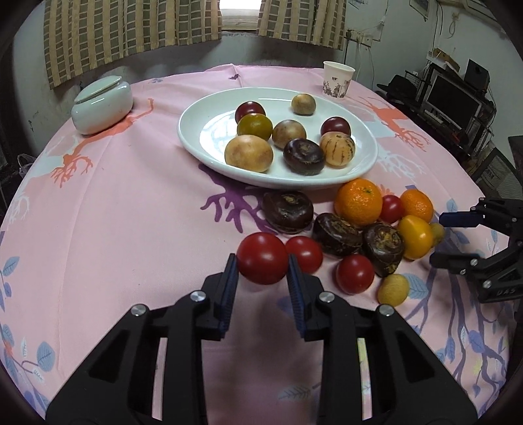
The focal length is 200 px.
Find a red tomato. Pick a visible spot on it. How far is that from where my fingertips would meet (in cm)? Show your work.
Where the fingertips would meet: at (261, 260), depth ≈ 13.1 cm
Red tomato: at (262, 256), depth ≈ 10.5 cm
Forward = object depth − fingertip depth = 10.5 − 13.1 = -2.6 cm
Right of the fingertips ≈ 0.1 cm
Down from the fingertips ≈ -0.9 cm
Total distance = √(forward² + right² + down²) = √((-2.6)² + 0.1² + (-0.9)²) = 2.8 cm
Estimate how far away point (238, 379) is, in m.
0.091
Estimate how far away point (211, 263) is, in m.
0.144
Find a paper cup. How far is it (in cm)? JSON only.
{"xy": [336, 77], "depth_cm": 34.0}
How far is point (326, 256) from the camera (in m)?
0.154
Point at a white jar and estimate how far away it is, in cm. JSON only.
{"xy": [104, 102], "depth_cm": 23.4}
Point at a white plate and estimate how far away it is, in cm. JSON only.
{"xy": [208, 124], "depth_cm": 25.2}
